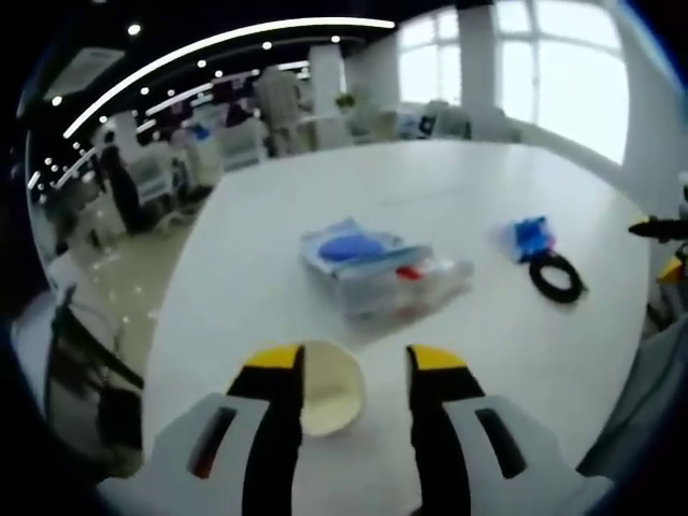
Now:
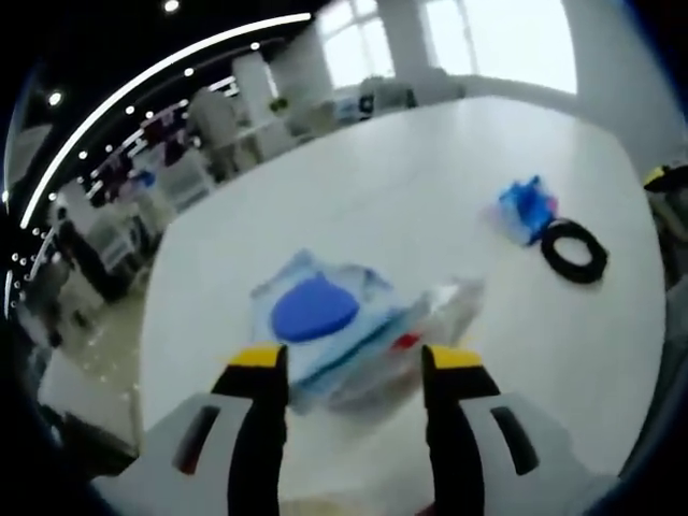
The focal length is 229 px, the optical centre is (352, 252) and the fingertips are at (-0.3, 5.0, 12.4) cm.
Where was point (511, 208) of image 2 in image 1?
[512, 233]
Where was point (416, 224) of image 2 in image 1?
[438, 226]
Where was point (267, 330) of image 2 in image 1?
[314, 257]
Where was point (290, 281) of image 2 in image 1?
[334, 234]
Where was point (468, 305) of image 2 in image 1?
[458, 284]
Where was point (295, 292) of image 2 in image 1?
[339, 238]
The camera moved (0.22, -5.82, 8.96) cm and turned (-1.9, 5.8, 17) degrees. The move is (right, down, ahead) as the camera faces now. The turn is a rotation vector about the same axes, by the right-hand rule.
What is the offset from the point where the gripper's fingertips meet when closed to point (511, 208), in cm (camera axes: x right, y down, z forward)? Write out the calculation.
Match in image 1: (512, 233)
Lens distortion: large, but it has little effect on this depth
Corrected for the turn = (512, 233) rotated by (1.9, -5.8, -17) degrees = (468, 187)
Disparity in x = 468 - 511 = -43 px
Pixels from centre = 468 - 352 = 116 px
Depth = (focal length · move right - pixels from centre · move ahead) / disparity = (229 · 0.22 - 116 · 8.96) / (-43) = (50.38 - 1039.36) / (-43) = -988.98 / (-43) = 23.0 cm
Right of the camera ≈ 19.6 cm
Down from the camera ≈ -5.5 cm
From the fingertips = (right, down, depth) - fingertips = (19.6, -5.5, 23.0) - (-0.3, 5.0, 12.4) = (19.9, -10.5, 10.6) cm
Between the fingers? no
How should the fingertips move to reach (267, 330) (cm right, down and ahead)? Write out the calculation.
Match in image 1: (314, 257)
Lens distortion: too large to triangulate
Estimated depth ≈ 18.8 cm
Right of the camera ≈ -7.7 cm
Down from the camera ≈ 7.0 cm
From the fingertips = (right, down, depth) - fingertips = (-7.7, 7.0, 18.8) - (-0.3, 5.0, 12.4) = (-7.4, 2.0, 6.4) cm
Between the fingers? no
